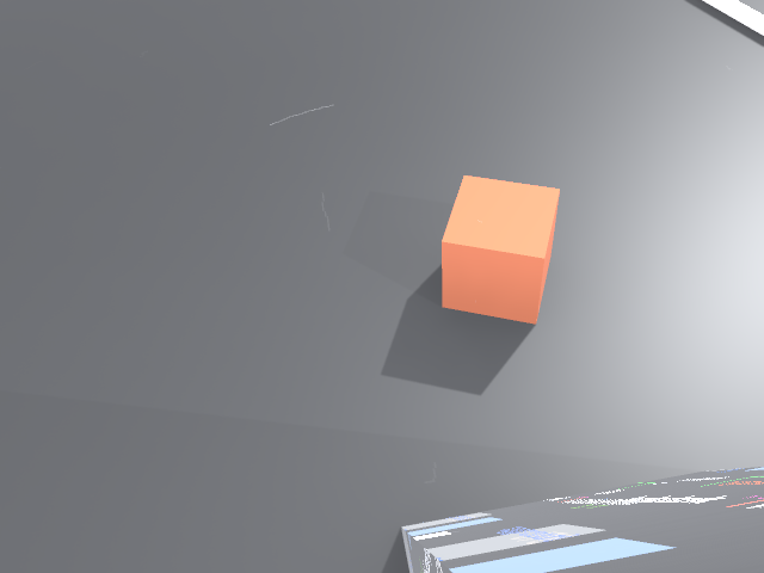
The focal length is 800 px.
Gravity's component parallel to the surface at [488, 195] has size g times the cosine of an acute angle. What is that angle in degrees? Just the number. 90
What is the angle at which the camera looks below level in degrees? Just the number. 49
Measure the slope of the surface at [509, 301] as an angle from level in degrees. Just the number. 90
